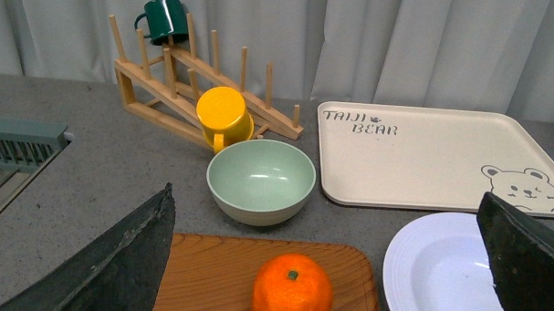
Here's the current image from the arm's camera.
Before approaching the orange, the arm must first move 0.3 inches to the left and 7.8 inches down.
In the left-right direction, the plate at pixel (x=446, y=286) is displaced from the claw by 6.4 inches to the right.
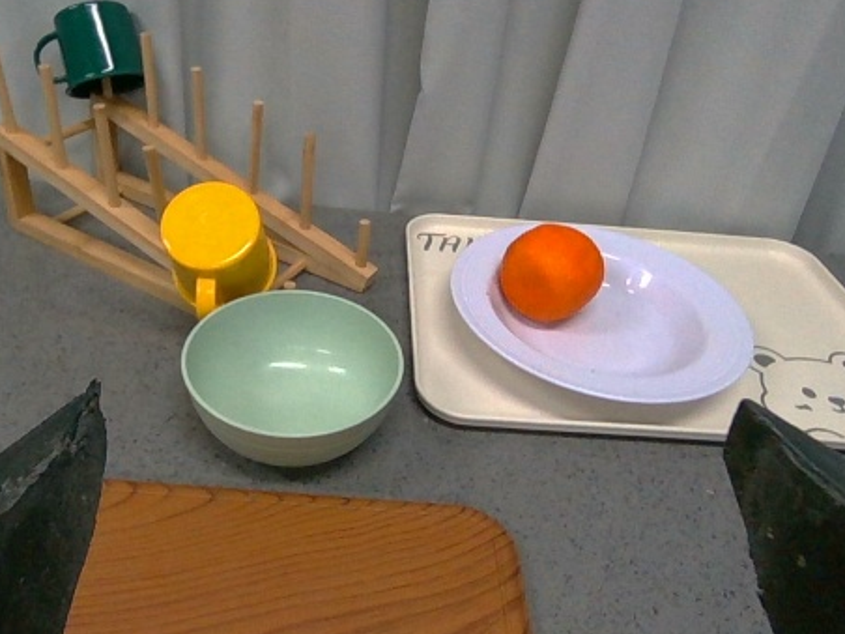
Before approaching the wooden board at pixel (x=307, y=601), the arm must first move 1.1 inches to the left and 10.1 inches down.
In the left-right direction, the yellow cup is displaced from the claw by 3.7 inches to the left.
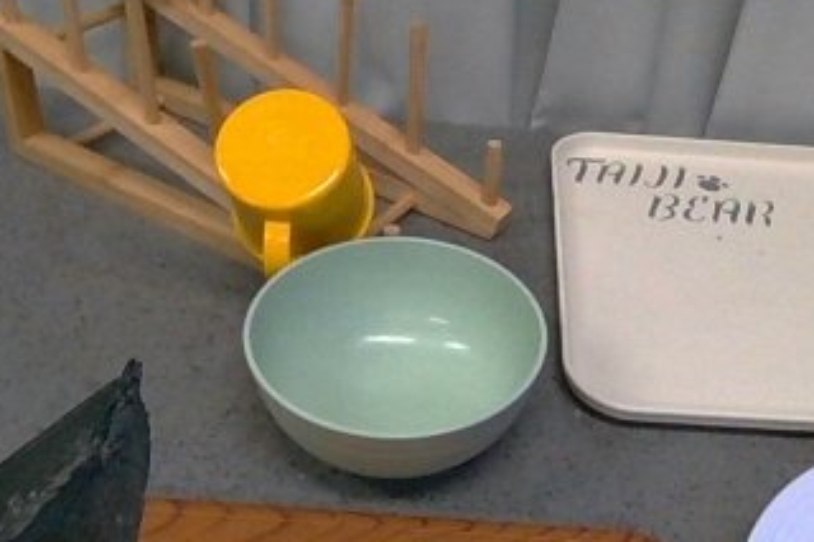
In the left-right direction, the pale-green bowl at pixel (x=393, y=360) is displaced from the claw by 1.9 inches to the left.
